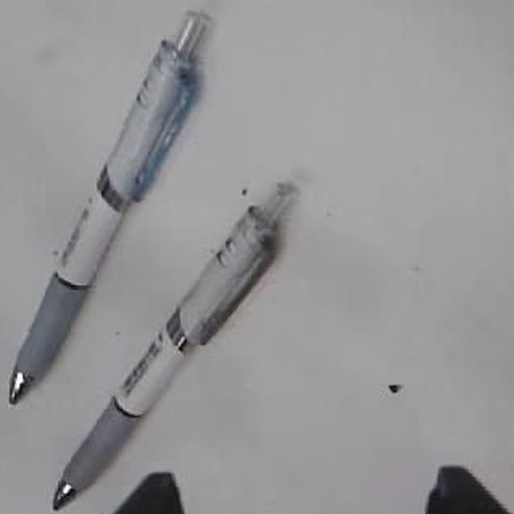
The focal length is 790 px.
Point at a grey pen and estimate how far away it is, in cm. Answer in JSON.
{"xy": [168, 91], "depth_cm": 24.3}
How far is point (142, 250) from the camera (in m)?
0.263
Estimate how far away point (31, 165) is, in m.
0.270
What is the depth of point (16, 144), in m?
0.269
